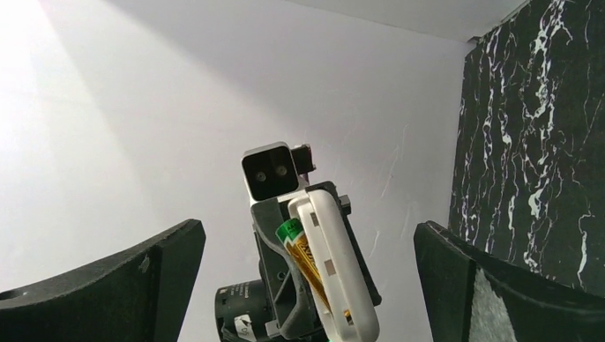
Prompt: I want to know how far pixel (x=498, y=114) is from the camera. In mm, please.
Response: The estimated depth of pixel (x=498, y=114) from the camera is 656 millimetres.

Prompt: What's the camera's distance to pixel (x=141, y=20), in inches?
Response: Measured from the camera, pixel (x=141, y=20) is 30.9 inches away.

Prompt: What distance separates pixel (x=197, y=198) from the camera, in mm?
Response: Looking through the camera, pixel (x=197, y=198) is about 753 millimetres away.

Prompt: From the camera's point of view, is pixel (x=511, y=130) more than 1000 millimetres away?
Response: No.

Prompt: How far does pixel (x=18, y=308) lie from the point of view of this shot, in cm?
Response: Pixel (x=18, y=308) sits 6.6 centimetres from the camera.

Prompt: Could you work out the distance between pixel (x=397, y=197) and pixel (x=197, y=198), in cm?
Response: The real-world distance between pixel (x=397, y=197) and pixel (x=197, y=198) is approximately 40.4 centimetres.

